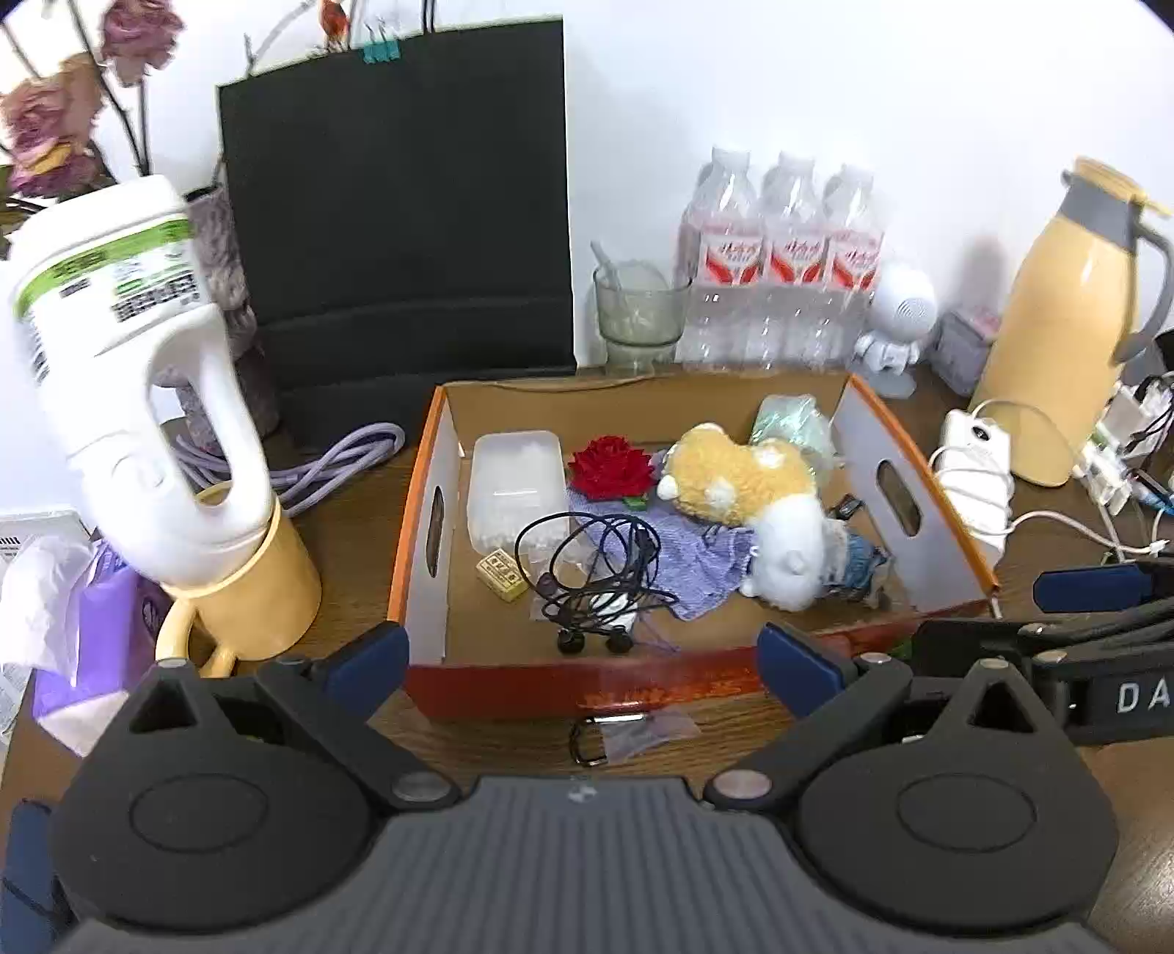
To set a cup down as far from the yellow mug as possible, which side of the image should it go on, left or right?
A: left
B: right

B

In which direction, leftward or rightward from the camera, would a sideways sweep of the yellow-and-white plush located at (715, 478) bring it into contact with the yellow mug?
A: leftward
B: rightward

A

